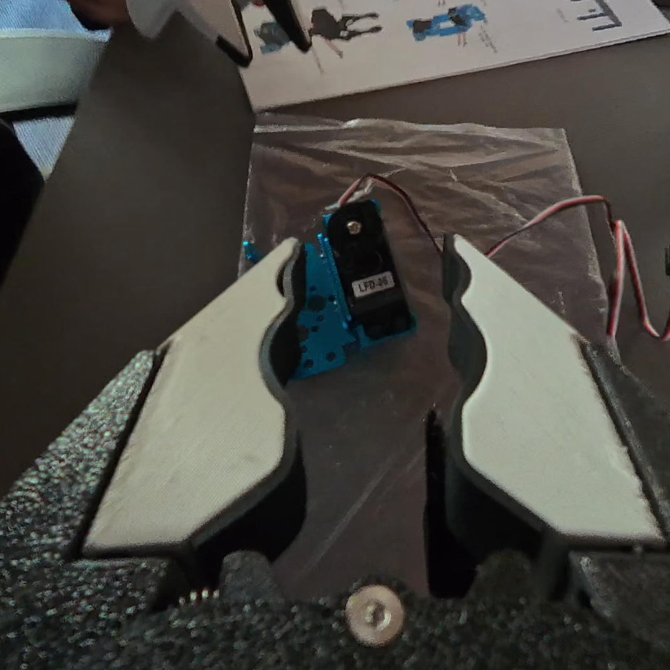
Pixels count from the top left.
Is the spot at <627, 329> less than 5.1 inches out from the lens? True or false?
False.
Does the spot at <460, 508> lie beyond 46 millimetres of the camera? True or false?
True.
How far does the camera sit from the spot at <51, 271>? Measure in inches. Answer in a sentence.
The spot at <51, 271> lies at roughly 9.3 inches from the camera.
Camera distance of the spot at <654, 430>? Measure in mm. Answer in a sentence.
The camera is separated from the spot at <654, 430> by 73 millimetres.
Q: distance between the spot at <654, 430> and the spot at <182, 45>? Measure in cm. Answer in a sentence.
The Euclidean distance from the spot at <654, 430> to the spot at <182, 45> measures 31.5 centimetres.
